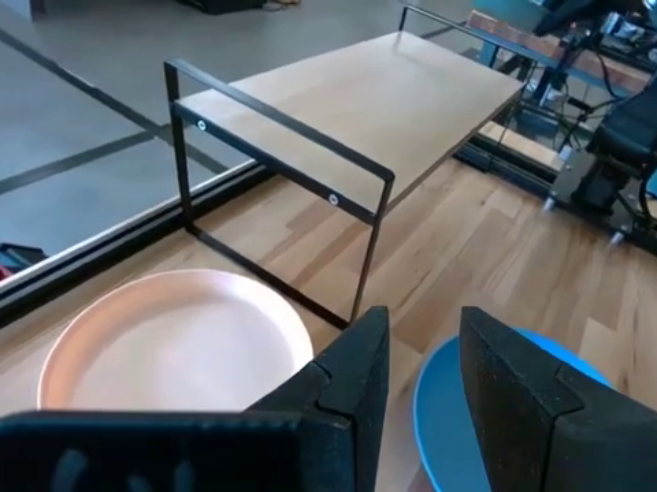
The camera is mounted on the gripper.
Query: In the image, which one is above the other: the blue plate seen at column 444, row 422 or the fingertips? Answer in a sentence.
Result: In the image, the fingertips are above the blue plate seen at column 444, row 422.
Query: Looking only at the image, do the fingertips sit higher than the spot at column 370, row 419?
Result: Yes.
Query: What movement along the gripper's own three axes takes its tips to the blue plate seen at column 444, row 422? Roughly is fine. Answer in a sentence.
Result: Head 0.03 metres right, 0.20 metres down and 0.19 metres forward.
